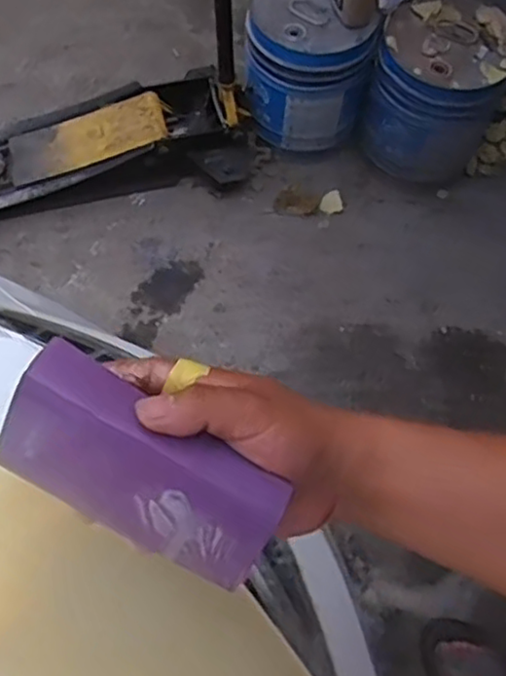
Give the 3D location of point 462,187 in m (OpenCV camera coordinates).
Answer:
(0.479, -0.344, 1.484)

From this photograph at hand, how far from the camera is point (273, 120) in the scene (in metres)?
1.36

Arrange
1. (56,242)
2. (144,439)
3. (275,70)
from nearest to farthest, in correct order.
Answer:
(144,439) < (275,70) < (56,242)

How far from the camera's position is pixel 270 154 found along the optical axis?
1.45m

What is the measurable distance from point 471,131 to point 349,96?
0.26 m

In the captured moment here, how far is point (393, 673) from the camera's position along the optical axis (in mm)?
1109

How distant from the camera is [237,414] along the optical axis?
32.7 centimetres

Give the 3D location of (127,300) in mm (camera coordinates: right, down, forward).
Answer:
(-252, -80, 1350)

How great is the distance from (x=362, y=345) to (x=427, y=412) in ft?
0.57

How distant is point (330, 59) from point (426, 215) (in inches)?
16.79

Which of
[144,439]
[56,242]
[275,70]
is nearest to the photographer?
[144,439]

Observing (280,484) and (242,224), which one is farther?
(242,224)

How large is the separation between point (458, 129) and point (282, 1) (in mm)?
429

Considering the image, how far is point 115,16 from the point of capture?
159.8cm

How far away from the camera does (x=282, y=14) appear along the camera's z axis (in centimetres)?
120.3

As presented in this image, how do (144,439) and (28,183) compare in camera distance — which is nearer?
(144,439)

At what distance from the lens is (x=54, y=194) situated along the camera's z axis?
139.4cm

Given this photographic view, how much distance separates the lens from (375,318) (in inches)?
53.65

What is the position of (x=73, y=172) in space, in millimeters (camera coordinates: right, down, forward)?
(-372, -342, 1346)

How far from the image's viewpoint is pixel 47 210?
140.4 centimetres

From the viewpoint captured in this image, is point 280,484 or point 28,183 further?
point 28,183

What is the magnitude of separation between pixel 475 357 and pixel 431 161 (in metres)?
0.42

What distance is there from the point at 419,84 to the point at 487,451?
3.256ft
